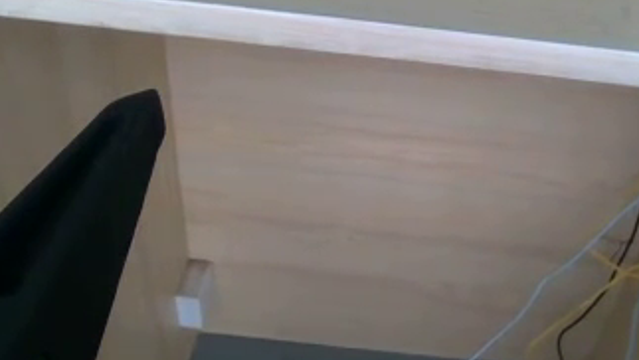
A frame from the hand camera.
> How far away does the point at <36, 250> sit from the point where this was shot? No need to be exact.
0.09 m
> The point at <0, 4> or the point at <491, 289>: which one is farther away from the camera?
the point at <491, 289>
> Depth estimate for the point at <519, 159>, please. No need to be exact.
0.84 m
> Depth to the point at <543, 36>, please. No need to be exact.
0.28 m
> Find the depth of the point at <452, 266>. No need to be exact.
1.00 m
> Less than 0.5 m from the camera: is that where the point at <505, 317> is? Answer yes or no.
no
